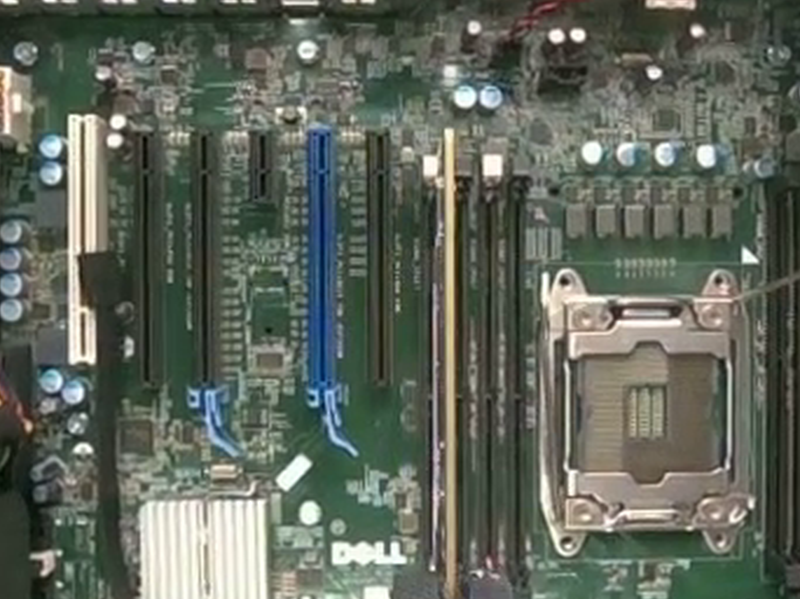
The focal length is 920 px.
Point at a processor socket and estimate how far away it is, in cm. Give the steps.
Pixel: (644, 377)
Endpoints: (643, 299), (646, 531)
Apparent span = √((646 − 643)² + (531 − 299)²) = 232 px
Real span ≈ 8.3 cm
Depth = focal length × real span / apparent span = 920 × 8.3 / 232 = 32.9 cm
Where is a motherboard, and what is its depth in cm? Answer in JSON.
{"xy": [518, 307], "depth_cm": 32.8}
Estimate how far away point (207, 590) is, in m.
0.322
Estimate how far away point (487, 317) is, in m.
0.329
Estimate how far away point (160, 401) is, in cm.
32.9
